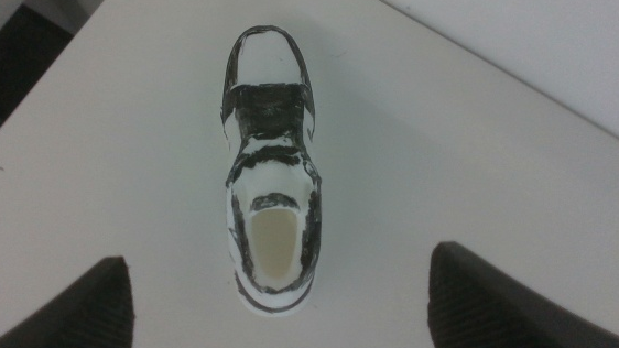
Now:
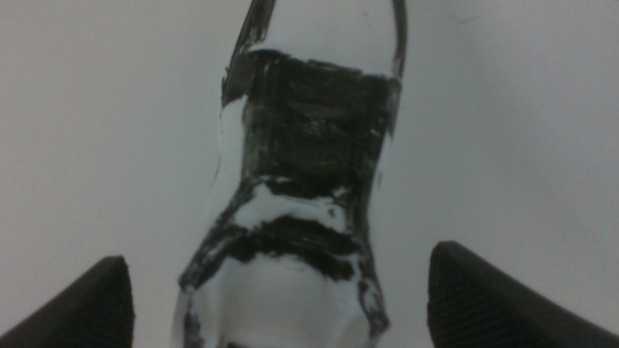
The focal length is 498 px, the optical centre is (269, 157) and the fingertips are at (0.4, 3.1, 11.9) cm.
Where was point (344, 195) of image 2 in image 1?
[289, 133]
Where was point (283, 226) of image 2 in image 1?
[265, 150]
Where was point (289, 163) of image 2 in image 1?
[261, 127]
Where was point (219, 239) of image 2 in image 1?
[238, 160]
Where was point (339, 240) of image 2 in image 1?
[291, 149]
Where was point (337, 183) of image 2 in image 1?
[285, 130]
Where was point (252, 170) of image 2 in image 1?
[245, 134]
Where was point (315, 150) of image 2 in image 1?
[272, 120]
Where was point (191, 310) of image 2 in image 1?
[233, 193]
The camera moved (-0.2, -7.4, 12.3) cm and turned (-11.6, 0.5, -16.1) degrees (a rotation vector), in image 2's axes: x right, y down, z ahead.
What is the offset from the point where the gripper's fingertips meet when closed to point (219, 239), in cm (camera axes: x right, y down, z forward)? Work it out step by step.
Same point in image 1: (238, 160)
Lens distortion: small
With the camera's turn undone = (238, 160) rotated by (11.6, -0.5, 16.1) degrees = (248, 50)
Shift in y = 50 - 239 = -189 px
Pixels from centre = 50 - 157 = -107 px
Depth = (focal length · move down - pixels from centre · move ahead) / shift = (498 · (-7.4) - (-107) · 12.3) / (-189) = (-3685.2 - (-1316.1)) / (-189) = -2369.1 / (-189) = 12.5 cm
Right of the camera = (x - centre x) · depth / focal length = (219 - 269) · 12.5 / 498 = -1.3 cm
Down from the camera = (y - centre y) · depth / focal length = (239 - 157) · 12.5 / 498 = 2.1 cm
Offset = (right, down, depth) - fingertips = (-1.3, 2.1, 12.5) - (0.4, 3.1, 11.9) = (-1.7, -1.0, 0.6) cm
Would closing now pinch that exact spot? maybe
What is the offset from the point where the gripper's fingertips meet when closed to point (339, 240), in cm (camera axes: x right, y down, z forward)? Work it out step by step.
Same point in image 1: (291, 149)
Lens distortion: small
With the camera's turn undone = (291, 149) rotated by (11.6, -0.5, 16.1) degrees = (303, 54)
Shift in y = 54 - 240 = -186 px
Pixels from centre = 54 - 157 = -103 px
Depth = (focal length · move down - pixels from centre · move ahead) / shift = (498 · (-7.4) - (-103) · 12.3) / (-186) = (-3685.2 - (-1266.9)) / (-186) = -2418.3 / (-186) = 13.0 cm
Right of the camera = (x - centre x) · depth / focal length = (339 - 269) · 13.0 / 498 = 1.8 cm
Down from the camera = (y - centre y) · depth / focal length = (240 - 157) · 13.0 / 498 = 2.2 cm
Offset = (right, down, depth) - fingertips = (1.8, 2.2, 13.0) - (0.4, 3.1, 11.9) = (1.4, -0.9, 1.1) cm
Would closing now pinch that exact spot? maybe
